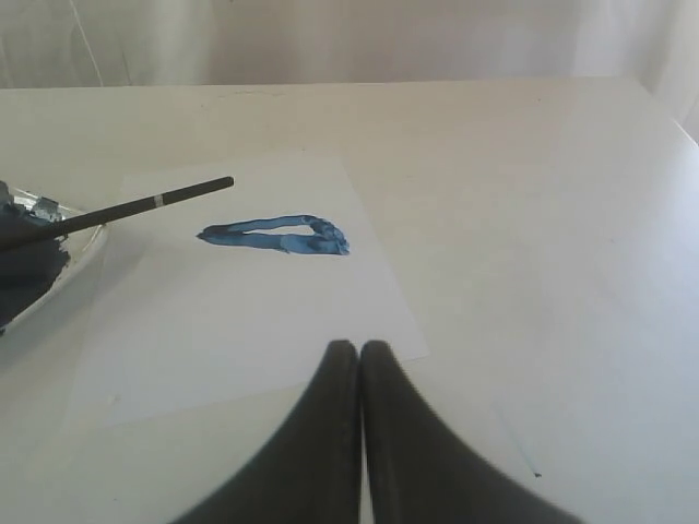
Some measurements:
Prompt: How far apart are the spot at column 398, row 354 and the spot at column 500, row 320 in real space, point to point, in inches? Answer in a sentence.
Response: In the real scene, the spot at column 398, row 354 and the spot at column 500, row 320 are separated by 2.9 in, point to point.

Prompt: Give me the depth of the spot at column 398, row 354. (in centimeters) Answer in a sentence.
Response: The depth of the spot at column 398, row 354 is 33.3 cm.

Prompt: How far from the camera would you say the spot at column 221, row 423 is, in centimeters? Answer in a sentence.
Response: Looking through the camera, the spot at column 221, row 423 is about 29.9 cm away.

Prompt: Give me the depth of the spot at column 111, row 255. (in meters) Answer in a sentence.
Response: The depth of the spot at column 111, row 255 is 0.431 m.

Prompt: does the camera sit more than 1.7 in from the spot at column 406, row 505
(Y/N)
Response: Y

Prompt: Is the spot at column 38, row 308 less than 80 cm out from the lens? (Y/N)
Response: Y

